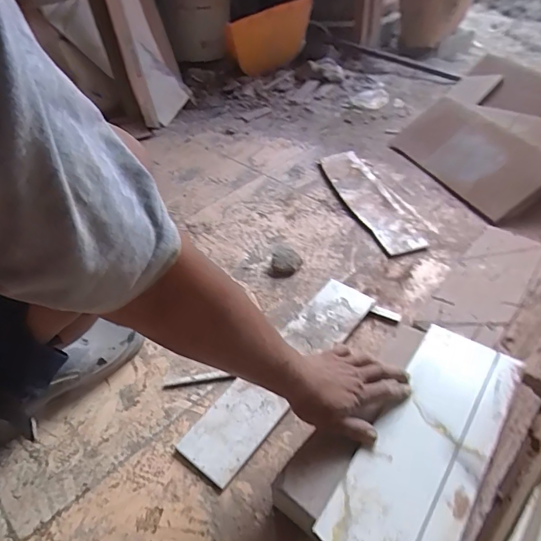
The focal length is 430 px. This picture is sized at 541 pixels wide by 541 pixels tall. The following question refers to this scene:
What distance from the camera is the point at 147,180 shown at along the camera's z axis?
29.1 cm

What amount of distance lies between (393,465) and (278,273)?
0.433 metres

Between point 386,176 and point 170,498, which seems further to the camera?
point 386,176

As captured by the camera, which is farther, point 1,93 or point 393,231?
point 393,231

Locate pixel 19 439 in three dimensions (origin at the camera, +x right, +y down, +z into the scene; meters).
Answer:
(-0.363, 0.245, 0.600)

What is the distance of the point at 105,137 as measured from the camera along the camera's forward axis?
27.5 centimetres

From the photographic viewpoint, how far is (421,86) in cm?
143.6

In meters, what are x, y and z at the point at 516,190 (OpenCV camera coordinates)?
(0.507, -0.163, 0.906)

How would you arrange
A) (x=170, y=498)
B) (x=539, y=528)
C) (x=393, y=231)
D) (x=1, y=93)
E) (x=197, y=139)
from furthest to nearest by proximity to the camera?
1. (x=197, y=139)
2. (x=393, y=231)
3. (x=170, y=498)
4. (x=539, y=528)
5. (x=1, y=93)

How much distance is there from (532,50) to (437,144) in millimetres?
1033

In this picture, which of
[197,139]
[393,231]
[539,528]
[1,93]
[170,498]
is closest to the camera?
[1,93]

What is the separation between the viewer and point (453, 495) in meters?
0.449

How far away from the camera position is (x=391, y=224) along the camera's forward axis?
0.909 metres

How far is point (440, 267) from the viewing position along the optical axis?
818 millimetres

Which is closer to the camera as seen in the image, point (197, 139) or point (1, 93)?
point (1, 93)

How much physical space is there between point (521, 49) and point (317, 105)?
3.210 feet

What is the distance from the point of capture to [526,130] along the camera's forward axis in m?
0.977

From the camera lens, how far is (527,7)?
2072mm

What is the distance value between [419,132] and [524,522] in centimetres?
94.0

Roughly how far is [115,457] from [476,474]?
459 millimetres

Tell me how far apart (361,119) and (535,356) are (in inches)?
36.64

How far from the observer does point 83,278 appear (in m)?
0.246

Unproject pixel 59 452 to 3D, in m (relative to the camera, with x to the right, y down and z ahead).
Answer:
(-0.299, 0.258, 0.587)
